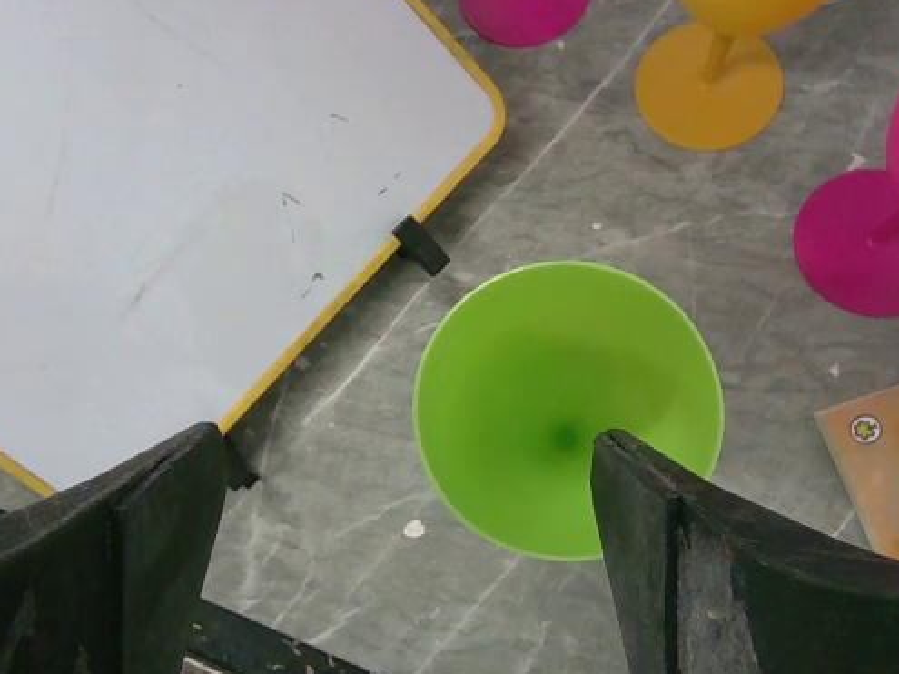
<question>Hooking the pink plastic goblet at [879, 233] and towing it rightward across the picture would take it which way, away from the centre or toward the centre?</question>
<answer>Away from the centre</answer>
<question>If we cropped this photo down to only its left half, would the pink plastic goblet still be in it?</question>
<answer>No</answer>
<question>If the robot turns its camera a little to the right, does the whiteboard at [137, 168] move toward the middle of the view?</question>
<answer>No</answer>
